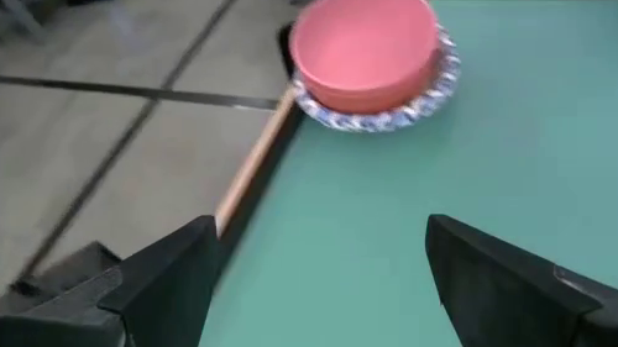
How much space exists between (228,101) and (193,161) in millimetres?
318

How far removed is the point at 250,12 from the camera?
6.783ft

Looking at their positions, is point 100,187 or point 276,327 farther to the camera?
point 100,187

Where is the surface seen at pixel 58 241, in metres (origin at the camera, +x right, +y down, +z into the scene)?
(-0.907, 0.247, 1.392)

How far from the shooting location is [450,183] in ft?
1.384

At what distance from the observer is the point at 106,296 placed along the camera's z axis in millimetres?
62

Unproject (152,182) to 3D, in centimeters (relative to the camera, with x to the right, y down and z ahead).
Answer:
(-58.7, 3.2, 146.6)

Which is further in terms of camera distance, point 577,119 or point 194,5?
point 194,5

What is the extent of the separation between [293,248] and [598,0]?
49.0cm

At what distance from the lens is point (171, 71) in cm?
186.5

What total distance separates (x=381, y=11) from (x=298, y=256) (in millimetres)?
287

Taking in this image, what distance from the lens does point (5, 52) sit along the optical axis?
2439 mm

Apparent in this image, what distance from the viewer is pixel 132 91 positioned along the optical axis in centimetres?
186.4

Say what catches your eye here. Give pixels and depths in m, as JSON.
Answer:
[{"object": "pink bowl", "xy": [366, 43], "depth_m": 0.455}]

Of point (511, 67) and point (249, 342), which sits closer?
point (249, 342)

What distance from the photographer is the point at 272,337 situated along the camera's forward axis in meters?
0.366

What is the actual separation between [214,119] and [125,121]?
1.499ft

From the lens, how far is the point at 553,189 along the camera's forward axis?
15.36 inches
